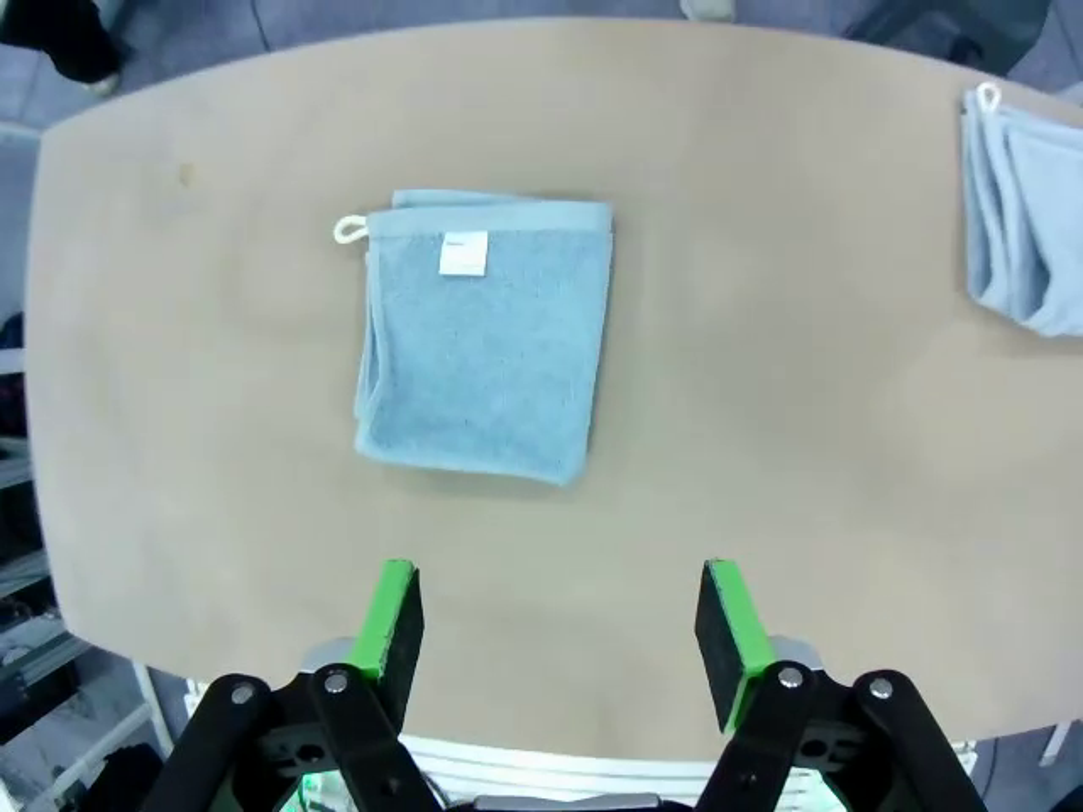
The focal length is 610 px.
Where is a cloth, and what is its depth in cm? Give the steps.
Location: (479, 364)
Edge pixels: (471, 470), (492, 197)
Size in the image = √((492 - 471)² + (470 - 197)²) = 274 px
Actual size ≈ 19.1 cm
Depth = focal length · actual size / size in the image = 610 · 19.1 / 274 = 42.5 cm
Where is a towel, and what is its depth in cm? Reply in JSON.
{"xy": [1021, 159], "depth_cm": 33.3}
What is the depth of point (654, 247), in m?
0.41
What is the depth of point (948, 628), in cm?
41.4
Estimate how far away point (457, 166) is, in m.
0.42
